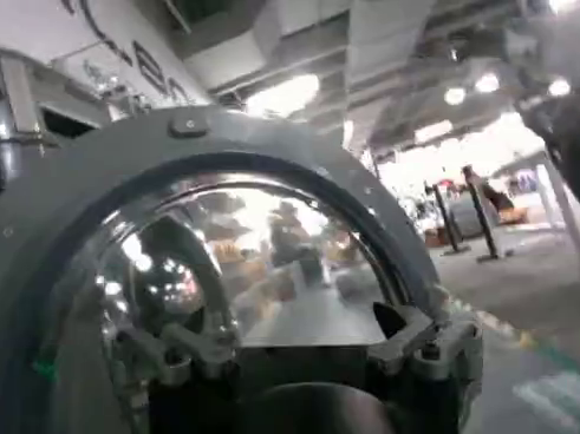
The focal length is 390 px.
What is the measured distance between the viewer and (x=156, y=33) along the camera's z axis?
14.379ft

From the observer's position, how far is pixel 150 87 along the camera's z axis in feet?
11.74

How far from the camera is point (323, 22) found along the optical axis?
6416mm

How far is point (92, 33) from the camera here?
270.1 centimetres

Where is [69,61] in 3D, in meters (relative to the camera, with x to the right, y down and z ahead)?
(-1.283, -0.901, 2.209)

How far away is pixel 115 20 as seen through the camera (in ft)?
10.57

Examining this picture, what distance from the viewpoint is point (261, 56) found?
223.91 inches

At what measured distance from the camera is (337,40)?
21.003 ft

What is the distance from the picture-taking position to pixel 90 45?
100.55 inches

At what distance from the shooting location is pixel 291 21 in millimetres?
5782
